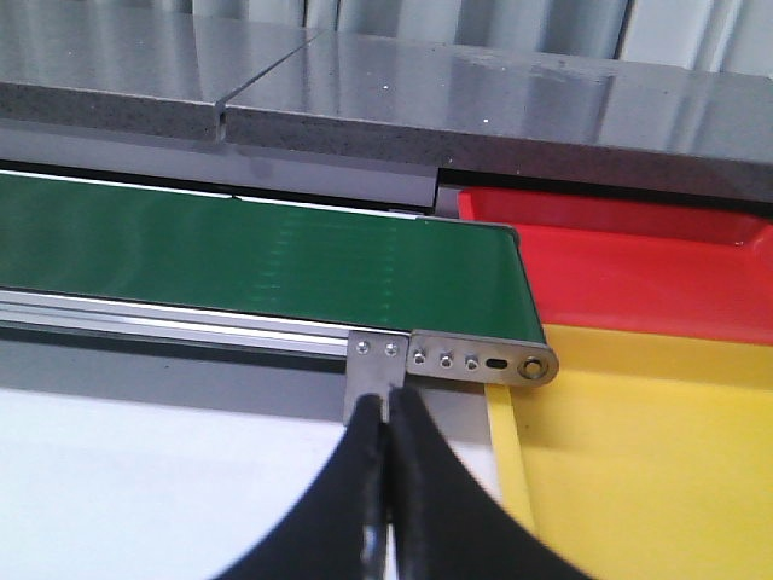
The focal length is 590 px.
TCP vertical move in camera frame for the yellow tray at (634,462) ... Down
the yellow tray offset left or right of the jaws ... Right: 5.5 inches
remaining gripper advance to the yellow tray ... 7.4 inches
